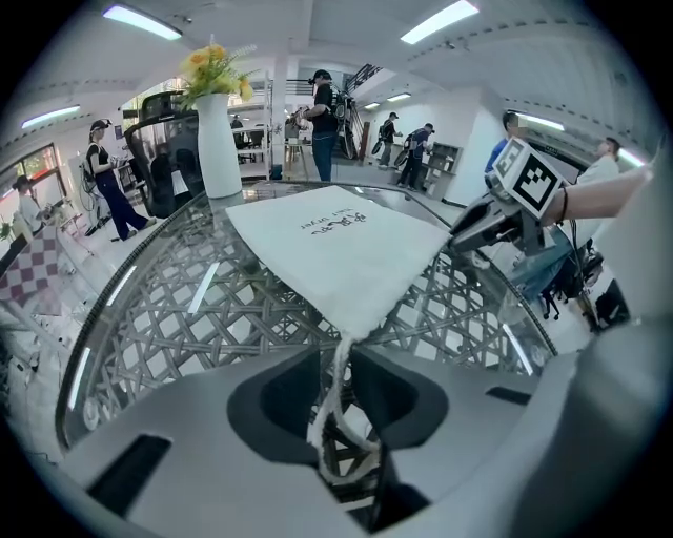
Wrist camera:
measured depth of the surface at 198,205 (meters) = 0.28
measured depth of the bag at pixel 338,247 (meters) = 0.19
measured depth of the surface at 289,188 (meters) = 0.38
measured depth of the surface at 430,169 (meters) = 3.17
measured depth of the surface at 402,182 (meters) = 3.61
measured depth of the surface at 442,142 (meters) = 2.76
